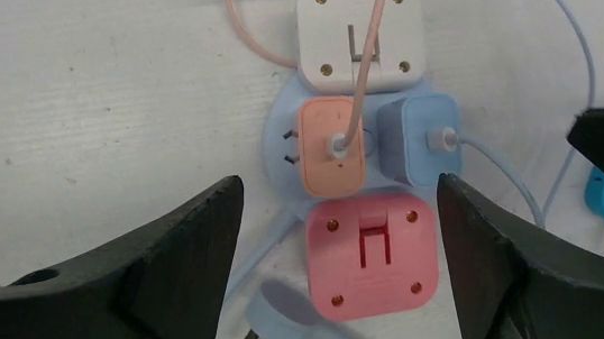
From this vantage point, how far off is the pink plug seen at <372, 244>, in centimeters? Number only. 21.1
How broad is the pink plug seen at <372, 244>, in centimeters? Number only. 6.3
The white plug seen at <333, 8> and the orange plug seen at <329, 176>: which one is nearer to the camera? orange plug
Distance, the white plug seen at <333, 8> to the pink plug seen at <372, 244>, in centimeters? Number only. 11.6
